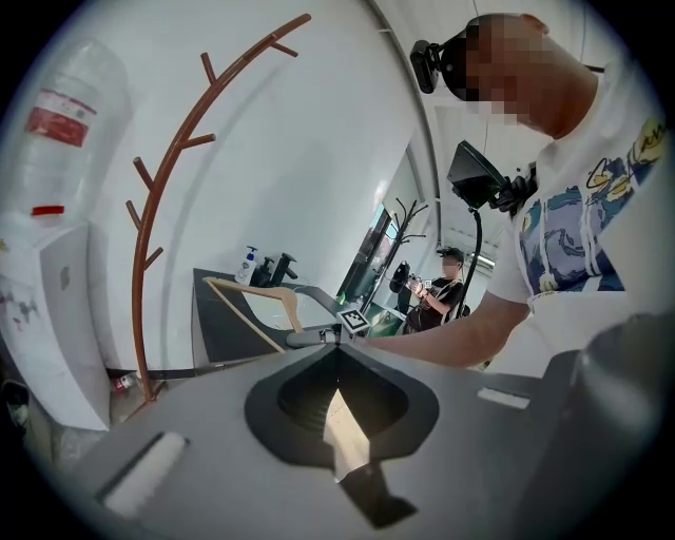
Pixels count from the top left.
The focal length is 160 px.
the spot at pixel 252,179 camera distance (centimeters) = 56.7
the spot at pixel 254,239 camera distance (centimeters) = 69.1
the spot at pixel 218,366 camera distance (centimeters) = 26.0
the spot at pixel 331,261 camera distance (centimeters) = 116.3
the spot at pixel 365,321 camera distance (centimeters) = 37.0
